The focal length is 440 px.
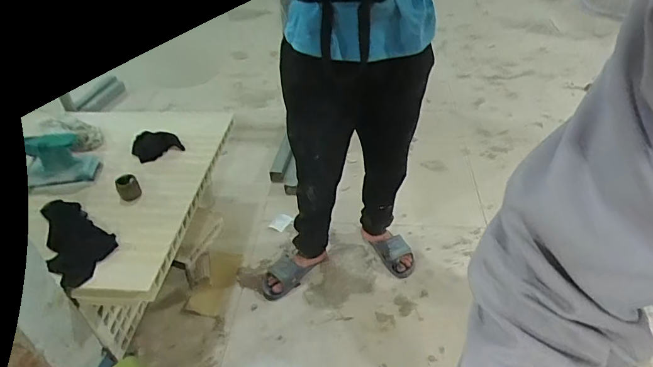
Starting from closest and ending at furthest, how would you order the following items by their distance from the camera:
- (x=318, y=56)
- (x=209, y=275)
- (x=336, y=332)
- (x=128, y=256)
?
(x=318, y=56)
(x=128, y=256)
(x=336, y=332)
(x=209, y=275)

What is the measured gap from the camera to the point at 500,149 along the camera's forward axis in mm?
1928

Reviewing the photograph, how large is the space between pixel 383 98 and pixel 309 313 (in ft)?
2.163

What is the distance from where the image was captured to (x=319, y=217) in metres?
1.280

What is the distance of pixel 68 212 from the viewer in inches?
44.56

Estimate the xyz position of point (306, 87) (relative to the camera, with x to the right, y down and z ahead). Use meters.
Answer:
(-0.044, -0.208, 0.948)

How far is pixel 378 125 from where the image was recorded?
1.143 metres

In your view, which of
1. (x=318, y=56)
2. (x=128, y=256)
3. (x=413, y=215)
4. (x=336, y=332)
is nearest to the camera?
(x=318, y=56)

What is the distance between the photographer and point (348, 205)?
1626mm

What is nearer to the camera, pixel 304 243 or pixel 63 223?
pixel 63 223

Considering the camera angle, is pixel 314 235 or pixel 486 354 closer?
pixel 486 354

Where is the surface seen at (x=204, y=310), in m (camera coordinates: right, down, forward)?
(-0.363, 0.376, 1.307)

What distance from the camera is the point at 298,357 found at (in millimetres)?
1196

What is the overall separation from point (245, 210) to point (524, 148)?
1293 mm

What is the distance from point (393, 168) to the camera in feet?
4.273

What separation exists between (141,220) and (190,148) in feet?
0.979

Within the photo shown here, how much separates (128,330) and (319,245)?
58.4 centimetres

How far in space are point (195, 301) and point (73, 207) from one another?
438 mm

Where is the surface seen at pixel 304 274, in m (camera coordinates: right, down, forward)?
(-0.068, 0.283, 1.373)

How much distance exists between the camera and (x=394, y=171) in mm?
1311

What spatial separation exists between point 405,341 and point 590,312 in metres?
1.041

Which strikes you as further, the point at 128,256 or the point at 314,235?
the point at 314,235

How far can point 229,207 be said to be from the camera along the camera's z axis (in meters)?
1.632
